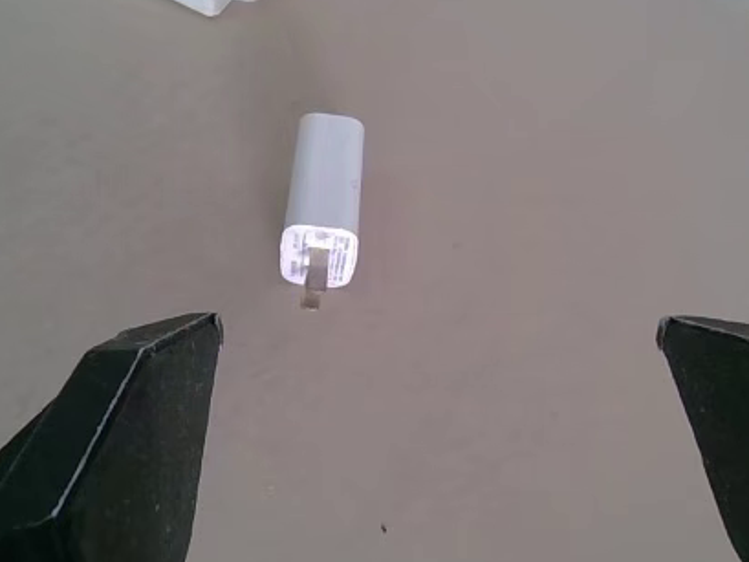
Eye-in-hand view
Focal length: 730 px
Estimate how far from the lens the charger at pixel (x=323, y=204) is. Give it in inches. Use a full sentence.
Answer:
Looking through the camera, the charger at pixel (x=323, y=204) is about 9.6in away.
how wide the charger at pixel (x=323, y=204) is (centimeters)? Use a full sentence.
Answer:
The width across the charger at pixel (x=323, y=204) works out to 2.4cm.
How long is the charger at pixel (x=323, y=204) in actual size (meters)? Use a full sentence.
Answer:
The longest measurement of the charger at pixel (x=323, y=204) is around 0.070m.
